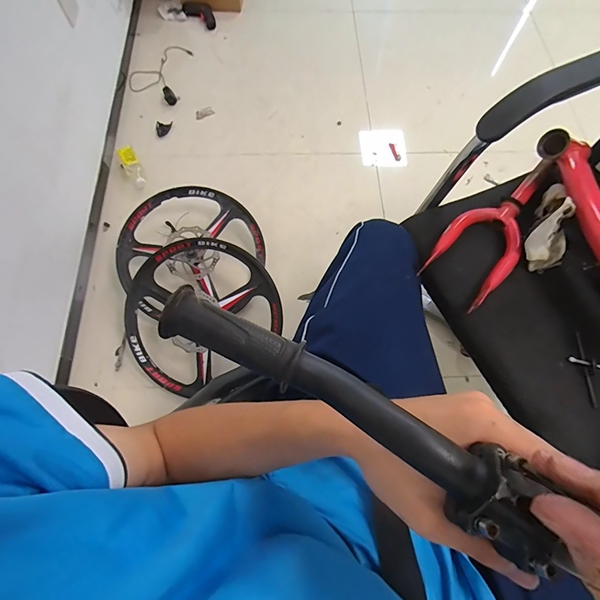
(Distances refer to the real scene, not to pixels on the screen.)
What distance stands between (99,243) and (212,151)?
1.692 ft

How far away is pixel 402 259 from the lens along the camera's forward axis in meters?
0.561

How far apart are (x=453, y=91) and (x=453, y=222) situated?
1.242 m

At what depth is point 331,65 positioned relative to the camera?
1.383m

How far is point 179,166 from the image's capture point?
1294mm

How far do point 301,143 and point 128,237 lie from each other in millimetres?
697

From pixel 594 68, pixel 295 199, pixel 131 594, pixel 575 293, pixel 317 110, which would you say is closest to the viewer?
pixel 131 594

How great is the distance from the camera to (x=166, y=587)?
19.2cm

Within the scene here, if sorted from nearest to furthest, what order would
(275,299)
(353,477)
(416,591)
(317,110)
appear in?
1. (416,591)
2. (353,477)
3. (275,299)
4. (317,110)

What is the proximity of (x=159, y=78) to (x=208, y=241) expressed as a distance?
37.99 inches

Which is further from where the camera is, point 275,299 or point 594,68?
point 275,299

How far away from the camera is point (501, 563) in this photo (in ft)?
0.637

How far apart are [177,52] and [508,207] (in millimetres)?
1499

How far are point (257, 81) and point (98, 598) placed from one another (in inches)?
62.81

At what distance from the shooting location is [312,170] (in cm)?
124.6

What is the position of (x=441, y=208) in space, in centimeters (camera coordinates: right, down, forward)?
(26.4, -17.0, 67.4)

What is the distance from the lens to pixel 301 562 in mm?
253

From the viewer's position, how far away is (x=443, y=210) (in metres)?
0.669

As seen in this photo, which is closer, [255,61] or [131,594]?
[131,594]

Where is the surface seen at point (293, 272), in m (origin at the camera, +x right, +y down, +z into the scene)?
(-0.023, -0.088, 1.169)

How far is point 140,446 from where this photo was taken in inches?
11.92

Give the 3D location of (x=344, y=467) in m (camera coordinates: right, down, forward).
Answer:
(0.047, 0.176, 0.382)

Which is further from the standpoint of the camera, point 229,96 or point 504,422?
point 229,96
